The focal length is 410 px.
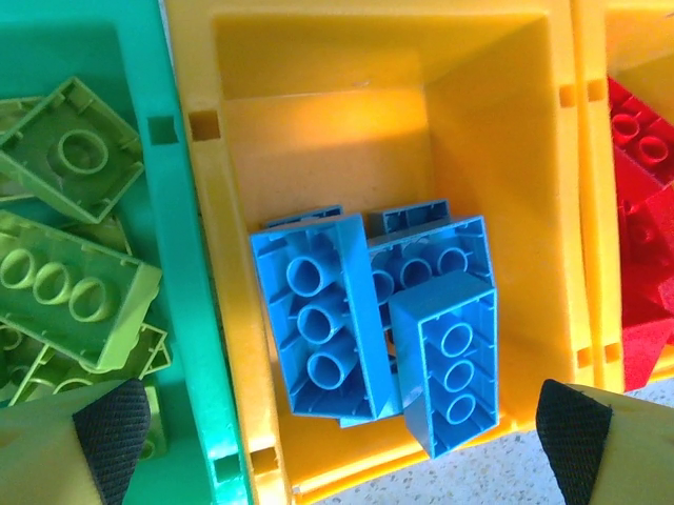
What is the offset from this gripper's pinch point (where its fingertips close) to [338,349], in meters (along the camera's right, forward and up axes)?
(-0.001, 0.039, 0.003)

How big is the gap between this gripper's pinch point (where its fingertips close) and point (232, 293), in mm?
38

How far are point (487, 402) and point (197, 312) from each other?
0.366 ft

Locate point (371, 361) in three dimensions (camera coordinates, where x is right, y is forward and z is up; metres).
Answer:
(0.011, 0.128, -0.034)

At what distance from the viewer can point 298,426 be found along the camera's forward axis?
0.571 feet

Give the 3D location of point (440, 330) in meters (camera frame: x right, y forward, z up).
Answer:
(0.034, 0.136, -0.026)

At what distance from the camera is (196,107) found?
0.097 metres

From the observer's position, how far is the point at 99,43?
0.326 ft

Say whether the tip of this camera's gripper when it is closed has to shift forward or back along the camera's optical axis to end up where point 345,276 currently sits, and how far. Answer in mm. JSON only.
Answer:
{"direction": "forward", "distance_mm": 31}

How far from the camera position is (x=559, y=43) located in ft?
0.412

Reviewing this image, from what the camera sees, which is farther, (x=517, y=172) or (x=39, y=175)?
(x=517, y=172)

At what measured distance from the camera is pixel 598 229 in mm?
134

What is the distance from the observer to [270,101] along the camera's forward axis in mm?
175

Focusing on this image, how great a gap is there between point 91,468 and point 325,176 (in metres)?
0.139

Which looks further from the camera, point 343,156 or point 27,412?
point 343,156

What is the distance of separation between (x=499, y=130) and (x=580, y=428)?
109 millimetres

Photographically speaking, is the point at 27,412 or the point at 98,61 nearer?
the point at 27,412

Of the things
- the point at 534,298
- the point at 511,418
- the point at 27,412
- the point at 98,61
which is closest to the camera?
the point at 27,412

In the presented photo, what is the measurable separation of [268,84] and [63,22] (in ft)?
0.258

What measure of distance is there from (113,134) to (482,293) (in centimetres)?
13.0

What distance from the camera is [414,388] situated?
146 mm

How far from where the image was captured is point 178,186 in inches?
3.89

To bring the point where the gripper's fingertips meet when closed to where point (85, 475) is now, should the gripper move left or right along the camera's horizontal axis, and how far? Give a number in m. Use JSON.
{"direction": "left", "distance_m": 0.046}

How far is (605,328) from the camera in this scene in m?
0.139

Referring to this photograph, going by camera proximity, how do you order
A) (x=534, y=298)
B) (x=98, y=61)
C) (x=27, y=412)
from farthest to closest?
(x=534, y=298), (x=98, y=61), (x=27, y=412)

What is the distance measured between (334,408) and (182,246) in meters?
0.073

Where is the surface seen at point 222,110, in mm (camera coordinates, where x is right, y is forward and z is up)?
(-28, 100, 34)
